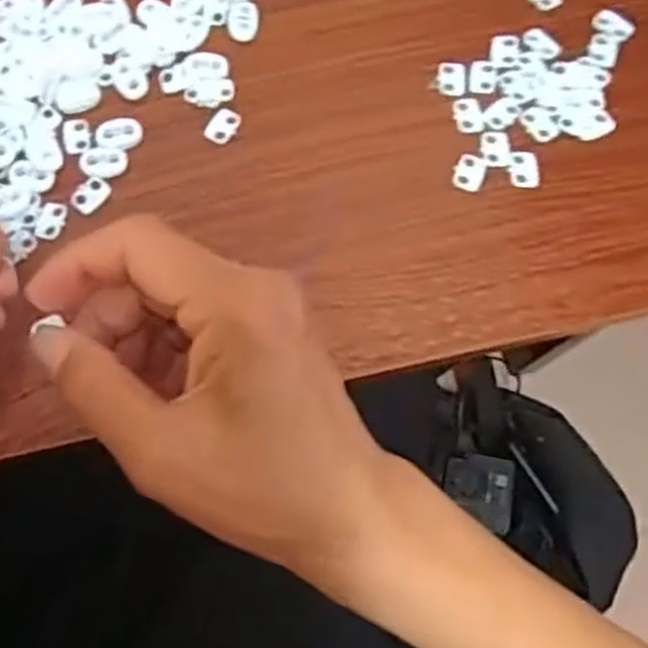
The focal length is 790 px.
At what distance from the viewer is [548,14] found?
43.8 centimetres

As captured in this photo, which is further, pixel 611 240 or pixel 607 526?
pixel 607 526

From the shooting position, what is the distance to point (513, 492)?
0.846 meters

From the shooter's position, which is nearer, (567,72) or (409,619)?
(409,619)

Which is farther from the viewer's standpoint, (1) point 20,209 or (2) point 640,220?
(2) point 640,220

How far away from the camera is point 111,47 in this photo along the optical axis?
0.387 metres

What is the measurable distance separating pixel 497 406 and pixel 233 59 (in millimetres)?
577

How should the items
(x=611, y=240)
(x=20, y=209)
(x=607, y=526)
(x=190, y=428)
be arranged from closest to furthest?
(x=190, y=428) < (x=20, y=209) < (x=611, y=240) < (x=607, y=526)

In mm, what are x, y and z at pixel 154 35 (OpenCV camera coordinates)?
(-87, -148, 393)

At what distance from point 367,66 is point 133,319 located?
213 mm

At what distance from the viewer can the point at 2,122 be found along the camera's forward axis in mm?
360

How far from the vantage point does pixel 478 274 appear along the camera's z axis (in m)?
0.384

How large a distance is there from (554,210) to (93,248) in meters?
0.241

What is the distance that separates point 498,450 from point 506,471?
0.032 meters

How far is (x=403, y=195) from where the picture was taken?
1.276 feet

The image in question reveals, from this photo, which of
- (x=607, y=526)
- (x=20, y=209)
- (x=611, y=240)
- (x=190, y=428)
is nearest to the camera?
(x=190, y=428)

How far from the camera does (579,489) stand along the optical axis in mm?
870

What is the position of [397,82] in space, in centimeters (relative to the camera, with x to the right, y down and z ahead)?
(3.5, -12.1, 40.8)

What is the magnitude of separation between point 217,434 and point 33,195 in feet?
0.630

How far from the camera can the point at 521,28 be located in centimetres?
43.1

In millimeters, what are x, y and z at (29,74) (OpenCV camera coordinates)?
(-146, -125, 372)

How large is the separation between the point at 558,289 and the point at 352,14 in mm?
172

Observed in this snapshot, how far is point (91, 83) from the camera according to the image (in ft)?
1.245
